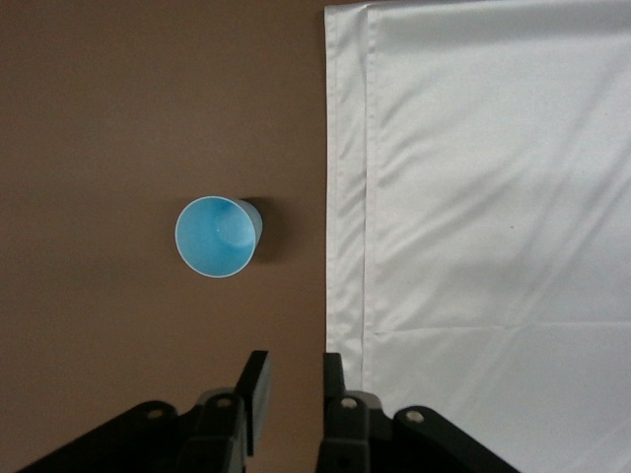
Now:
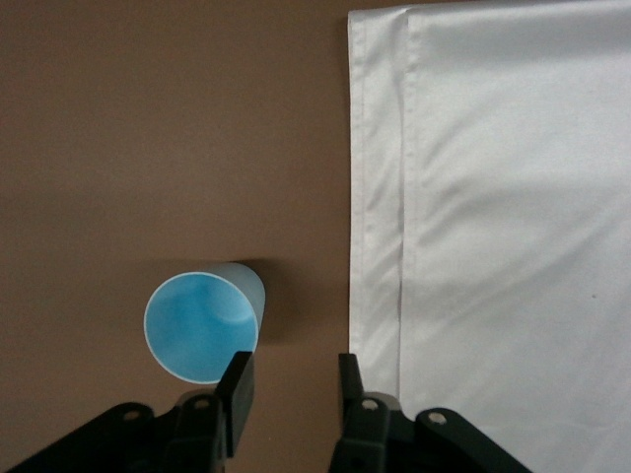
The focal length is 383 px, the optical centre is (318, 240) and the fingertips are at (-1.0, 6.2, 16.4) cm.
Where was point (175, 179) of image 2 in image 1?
[195, 136]
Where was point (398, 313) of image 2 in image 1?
[363, 239]
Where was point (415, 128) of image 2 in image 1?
[375, 96]
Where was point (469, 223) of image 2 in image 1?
[417, 169]
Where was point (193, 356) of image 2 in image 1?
[209, 261]
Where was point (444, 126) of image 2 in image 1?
[397, 95]
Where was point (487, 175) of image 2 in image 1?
[430, 133]
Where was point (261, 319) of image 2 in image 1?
[257, 243]
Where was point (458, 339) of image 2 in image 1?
[409, 260]
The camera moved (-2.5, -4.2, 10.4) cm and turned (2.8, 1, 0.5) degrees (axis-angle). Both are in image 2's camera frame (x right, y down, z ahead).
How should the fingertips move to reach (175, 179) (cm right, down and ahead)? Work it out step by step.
Match in image 1: (195, 136)
Lens distortion: small
Without the rotation = (195, 136) rotated by (-2.8, -1, -0.5) degrees = (188, 156)
Parallax in y = 156 - 179 = -23 px
Pixels from centre = 156 - 240 = -84 px
Depth = (focal length * move down - pixels from centre * move ahead) / parallax = (383 * (-4.2) - (-84) * 10.4) / (-23) = (-1608.6 - (-873.6)) / (-23) = -735 / (-23) = 32.0 cm
Right of the camera = (x - centre x) * depth / focal length = (175 - 318) * 32.0 / 383 = -11.9 cm
Down from the camera = (y - centre y) * depth / focal length = (179 - 240) * 32.0 / 383 = -5.1 cm
Offset = (right, down, depth) - fingertips = (-11.9, -5.1, 32.0) - (-1.0, 6.2, 16.4) = (-10.9, -11.3, 15.6) cm
Between the fingers? no
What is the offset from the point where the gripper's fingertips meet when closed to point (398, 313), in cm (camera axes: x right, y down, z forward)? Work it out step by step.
Match in image 1: (363, 239)
Lens distortion: small
Without the rotation = (363, 239) rotated by (-2.8, -1, -0.5) degrees = (356, 257)
Parallax in y = 257 - 313 = -56 px
Pixels from centre = 257 - 240 = 17 px
Depth = (focal length * move down - pixels from centre * move ahead) / parallax = (383 * (-4.2) - 17 * 10.4) / (-56) = (-1608.6 - 176.8) / (-56) = -1785.4 / (-56) = 31.9 cm
Right of the camera = (x - centre x) * depth / focal length = (398 - 318) * 31.9 / 383 = 6.7 cm
Down from the camera = (y - centre y) * depth / focal length = (313 - 240) * 31.9 / 383 = 6.1 cm
Offset = (right, down, depth) - fingertips = (6.7, 6.1, 31.9) - (-1.0, 6.2, 16.4) = (7.7, -0.1, 15.5) cm
Between the fingers? no
